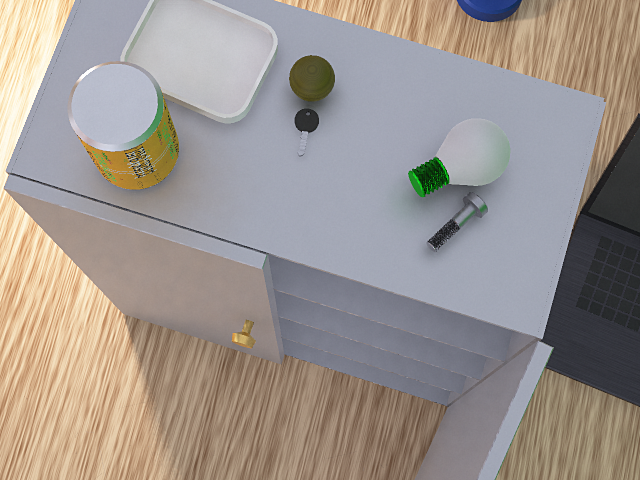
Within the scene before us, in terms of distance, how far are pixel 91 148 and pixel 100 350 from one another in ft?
2.386

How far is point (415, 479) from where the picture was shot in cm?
145.5

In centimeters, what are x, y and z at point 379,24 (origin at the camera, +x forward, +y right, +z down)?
(163.5, 9.0, -32.6)

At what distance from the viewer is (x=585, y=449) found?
1.484m

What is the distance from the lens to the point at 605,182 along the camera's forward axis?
1.490 meters

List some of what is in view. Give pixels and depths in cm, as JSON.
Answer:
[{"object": "key", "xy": [305, 126], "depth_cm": 93.8}, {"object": "bulb", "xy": [465, 158], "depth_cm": 88.4}]

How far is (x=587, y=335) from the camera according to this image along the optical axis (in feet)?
4.955

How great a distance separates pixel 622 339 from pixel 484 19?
1.692 ft

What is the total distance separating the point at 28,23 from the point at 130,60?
2.459 feet

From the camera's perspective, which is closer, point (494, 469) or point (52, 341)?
point (494, 469)

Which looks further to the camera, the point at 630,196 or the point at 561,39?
the point at 561,39

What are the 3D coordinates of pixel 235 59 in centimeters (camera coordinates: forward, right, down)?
(95.3, -7.5, -15.9)

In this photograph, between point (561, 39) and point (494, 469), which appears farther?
point (561, 39)

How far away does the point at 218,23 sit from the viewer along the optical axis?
96.2 centimetres

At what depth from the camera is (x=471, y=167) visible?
0.885 meters

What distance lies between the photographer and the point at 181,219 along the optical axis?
92.1 centimetres

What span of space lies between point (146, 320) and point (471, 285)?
70.7 cm

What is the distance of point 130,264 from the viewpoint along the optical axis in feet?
3.602
